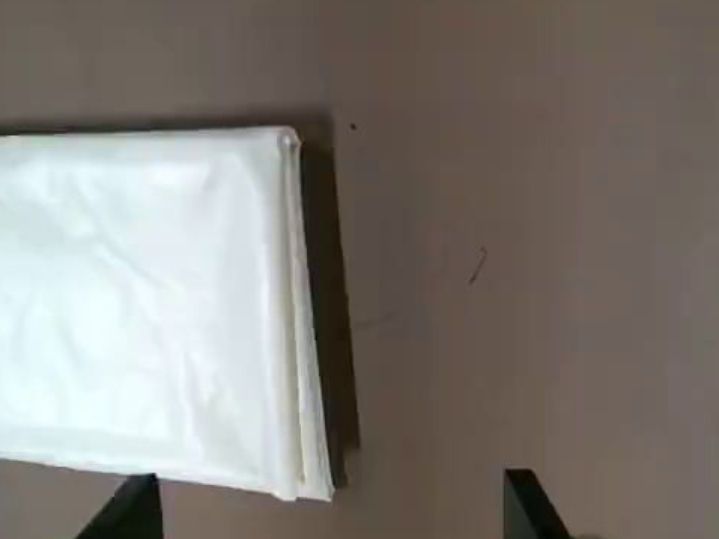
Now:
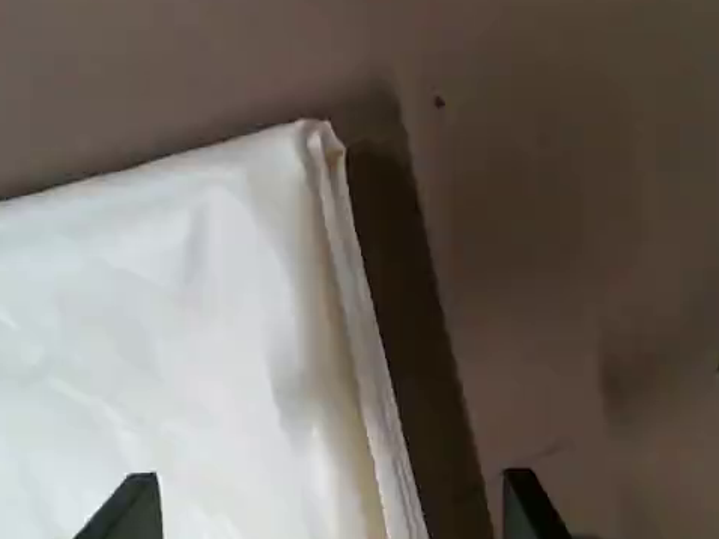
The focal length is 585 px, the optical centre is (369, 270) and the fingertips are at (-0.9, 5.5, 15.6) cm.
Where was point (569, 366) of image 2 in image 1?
[397, 272]
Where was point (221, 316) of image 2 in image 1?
[218, 225]
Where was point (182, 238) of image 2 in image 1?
[202, 177]
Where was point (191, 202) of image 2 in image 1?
[211, 158]
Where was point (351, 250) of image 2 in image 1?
[295, 196]
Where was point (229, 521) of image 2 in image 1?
[200, 342]
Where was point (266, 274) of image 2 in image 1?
[249, 204]
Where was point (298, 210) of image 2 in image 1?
[271, 172]
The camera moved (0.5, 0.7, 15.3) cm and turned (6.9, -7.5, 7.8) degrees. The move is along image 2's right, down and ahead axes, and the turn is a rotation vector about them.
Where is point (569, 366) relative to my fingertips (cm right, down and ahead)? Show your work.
Same point in image 1: (397, 272)
Lens distortion: small
Corrected for the turn = (397, 272) rotated by (-6.9, 7.5, -7.8) degrees = (480, 334)
Shift in x = 480 - 569 = -89 px
Pixels from centre = 480 - 369 = 111 px
Depth = (focal length * move right - pixels from centre * move ahead) / shift = (585 * 0.5 - 111 * 15.3) / (-89) = (292.5 - 1698.3) / (-89) = -1405.8 / (-89) = 15.8 cm
Right of the camera = (x - centre x) * depth / focal length = (569 - 369) * 15.8 / 585 = 5.4 cm
Down from the camera = (y - centre y) * depth / focal length = (366 - 270) * 15.8 / 585 = 2.6 cm
Offset = (right, down, depth) - fingertips = (5.4, 2.6, 15.8) - (-0.9, 5.5, 15.6) = (6.3, -2.9, 0.2) cm
Between the fingers? no
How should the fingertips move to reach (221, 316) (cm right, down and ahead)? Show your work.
Same point in image 1: (218, 225)
Lens distortion: small
Corrected for the turn = (218, 225) rotated by (-6.9, 7.5, -7.8) degrees = (297, 311)
Shift in x = 297 - 221 = 76 px
Pixels from centre = 297 - 369 = -72 px
Depth = (focal length * move right - pixels from centre * move ahead) / shift = (585 * 0.5 - (-72) * 15.3) / 76 = (292.5 - (-1101.6)) / 76 = 1394.1 / 76 = 18.3 cm
Right of the camera = (x - centre x) * depth / focal length = (221 - 369) * 18.3 / 585 = -4.6 cm
Down from the camera = (y - centre y) * depth / focal length = (316 - 270) * 18.3 / 585 = 1.4 cm
Offset = (right, down, depth) - fingertips = (-4.6, 1.4, 18.3) - (-0.9, 5.5, 15.6) = (-3.7, -4.1, 2.7) cm
Between the fingers? no
